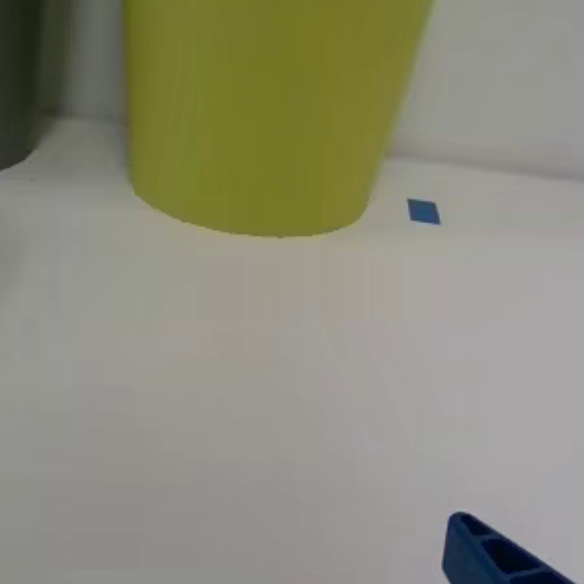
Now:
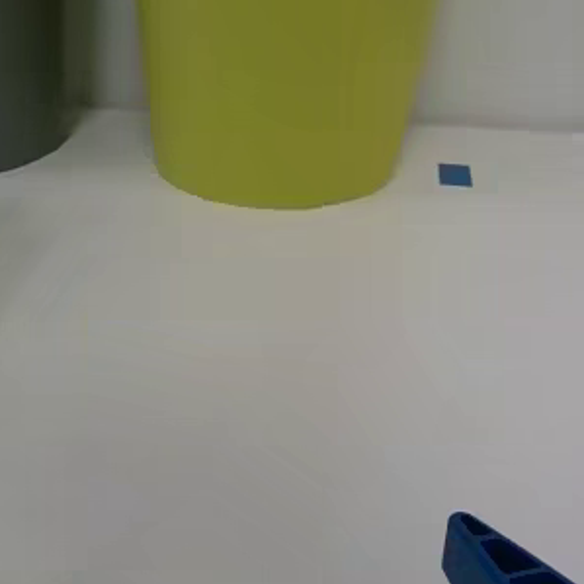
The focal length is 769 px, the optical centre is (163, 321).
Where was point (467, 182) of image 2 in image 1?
[435, 218]
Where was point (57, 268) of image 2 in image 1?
[38, 285]
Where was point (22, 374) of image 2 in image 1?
[11, 398]
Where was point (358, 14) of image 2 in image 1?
[351, 48]
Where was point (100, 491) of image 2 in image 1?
[102, 528]
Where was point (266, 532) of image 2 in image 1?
[274, 575]
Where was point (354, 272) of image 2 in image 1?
[337, 304]
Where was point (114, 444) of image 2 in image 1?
[112, 478]
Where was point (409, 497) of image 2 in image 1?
[410, 540]
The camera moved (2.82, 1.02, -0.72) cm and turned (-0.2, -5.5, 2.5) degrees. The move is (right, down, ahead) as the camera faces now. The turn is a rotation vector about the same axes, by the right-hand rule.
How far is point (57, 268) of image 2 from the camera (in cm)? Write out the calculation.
Same point in image 1: (38, 285)
Lens distortion: small
Without the rotation = (38, 285) rotated by (0.2, 5.5, -2.5) degrees = (111, 287)
Shift in x = 111 - 57 = 54 px
Pixels from centre = 111 - 163 = -52 px
Depth = (focal length * move right - pixels from centre * move ahead) / shift = (769 * 2.82 - (-52) * (-0.72)) / 54 = (2168.58 - 37.44) / 54 = 2131.14 / 54 = 39.5 cm
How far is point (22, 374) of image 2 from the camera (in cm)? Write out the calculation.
Same point in image 1: (11, 398)
Lens distortion: small
Without the rotation = (11, 398) rotated by (0.2, 5.5, -2.5) degrees = (90, 399)
Shift in x = 90 - 22 = 68 px
Pixels from centre = 90 - 163 = -73 px
Depth = (focal length * move right - pixels from centre * move ahead) / shift = (769 * 2.82 - (-73) * (-0.72)) / 68 = (2168.58 - 52.56) / 68 = 2116.02 / 68 = 31.1 cm
